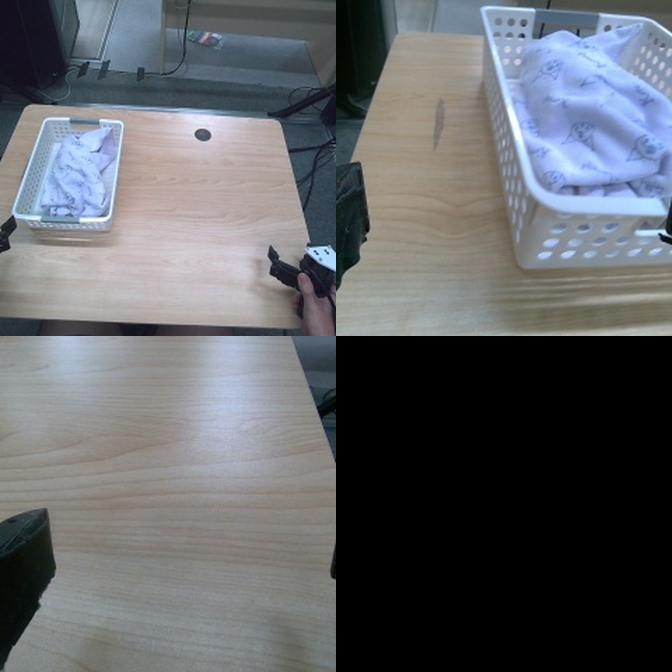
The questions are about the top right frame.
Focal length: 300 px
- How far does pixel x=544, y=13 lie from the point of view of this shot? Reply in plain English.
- Judging by eye, pixel x=544, y=13 is 13.9 in from the camera.
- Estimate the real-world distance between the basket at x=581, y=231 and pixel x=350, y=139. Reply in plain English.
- The basket at x=581, y=231 and pixel x=350, y=139 sit about 49.2 in from each other.
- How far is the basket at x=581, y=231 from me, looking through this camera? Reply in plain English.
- The distance between the lens and the basket at x=581, y=231 is 6.7 in.
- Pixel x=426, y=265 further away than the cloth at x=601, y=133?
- No
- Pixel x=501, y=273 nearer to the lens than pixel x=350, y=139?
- Yes
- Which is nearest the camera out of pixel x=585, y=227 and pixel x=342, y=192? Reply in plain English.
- Of the two, pixel x=585, y=227 and pixel x=342, y=192, the one nearest the camera is pixel x=342, y=192.
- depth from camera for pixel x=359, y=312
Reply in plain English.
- Pixel x=359, y=312 lies at roughly 6.6 in from the camera.
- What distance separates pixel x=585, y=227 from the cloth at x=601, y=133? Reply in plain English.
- As the crow flies, pixel x=585, y=227 to the cloth at x=601, y=133 is 3.6 in.
